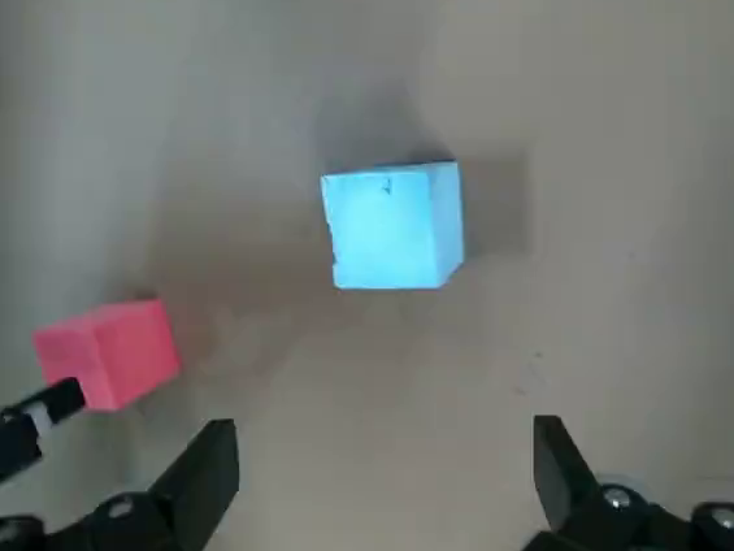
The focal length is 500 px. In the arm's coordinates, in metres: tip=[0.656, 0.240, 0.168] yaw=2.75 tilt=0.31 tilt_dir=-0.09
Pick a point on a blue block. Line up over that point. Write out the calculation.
Blue block: pixel (394, 218)
Where the gripper would land: (483, 278)
Gap right in the image ≈ -0.036 m
Gap up in the image ≈ 0.045 m
Image right, in the arm's axes = (cos(yaw), sin(yaw)) = (cos(2.75), sin(2.75)) = (-0.924, 0.382)
Image up, in the arm's axes = (-sin(yaw), cos(yaw)) = (-0.382, -0.924)
Move = gap right × image right + gap up × image up = -0.036 × (-0.924, 0.382) + 0.045 × (-0.382, -0.924) = (0.016, -0.055) m
Goal = tip + move = (0.656, 0.240) + (0.016, -0.055) = (0.672, 0.185) m
Distance to move = √(0.016² + (-0.055)²) = 0.057 m
Lined up already (within 0.02 m)? 0.057 ≥ 0.02, so no
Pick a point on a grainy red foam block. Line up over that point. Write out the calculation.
Grainy red foam block: pixel (117, 348)
Where the gripper would land: (483, 278)
Gap right in the image ≈ -0.248 m
Gap up in the image ≈ -0.056 m
Image right, in the arm's axes = (cos(yaw), sin(yaw)) = (cos(2.75), sin(2.75)) = (-0.924, 0.382)
Image up, in the arm's axes = (-sin(yaw), cos(yaw)) = (-0.382, -0.924)
Move = gap right × image right + gap up × image up = -0.248 × (-0.924, 0.382) + (-0.056) × (-0.382, -0.924) = (0.251, -0.043) m
Goal = tip + move = (0.656, 0.240) + (0.251, -0.043) = (0.907, 0.197) m
Distance to move = √(0.251² + (-0.043)²) = 0.255 m
Lined up already (within 0.02 m)? 0.255 ≥ 0.02, so no
